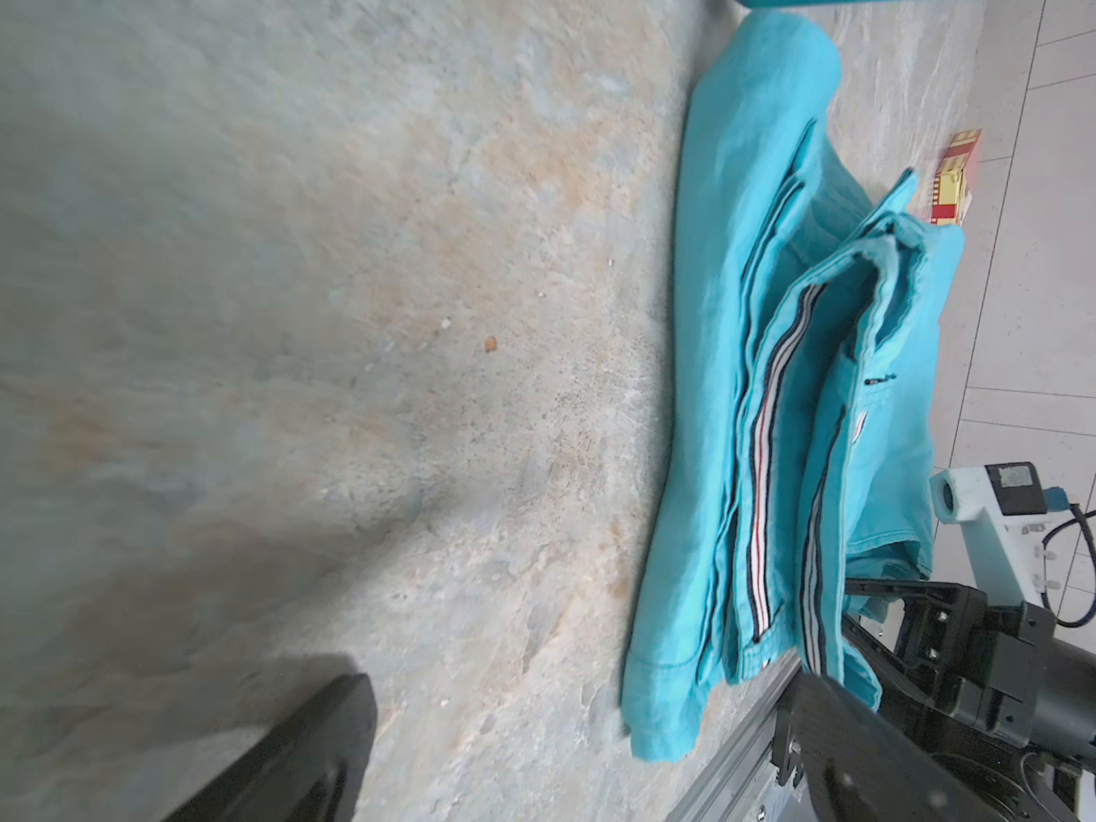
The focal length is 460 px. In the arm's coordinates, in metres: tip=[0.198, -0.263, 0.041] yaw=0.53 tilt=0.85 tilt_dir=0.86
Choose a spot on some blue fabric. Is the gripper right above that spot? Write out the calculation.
Blue fabric: pixel (812, 278)
Spot straight below the gripper: (491, 600)
Gap right in the image ≈ 0.108 m
Gap up in the image ≈ 0.078 m
Image right, in the arm's axes = (cos(yaw), sin(yaw)) = (cos(0.53), sin(0.53)) = (0.863, 0.506)
Image up, in the arm's axes = (-sin(yaw), cos(yaw)) = (-0.506, 0.863)
Move = gap right × image right + gap up × image up = 0.108 × (0.863, 0.506) + 0.078 × (-0.506, 0.863) = (0.054, 0.122) m
New position = tip + move = (0.198, -0.263) + (0.054, 0.122) = (0.252, -0.141) m
Length of the move = √(0.054² + 0.122²) = 0.133 m
Lined up (within 0.02 m)? 0.133 ≥ 0.02, so no
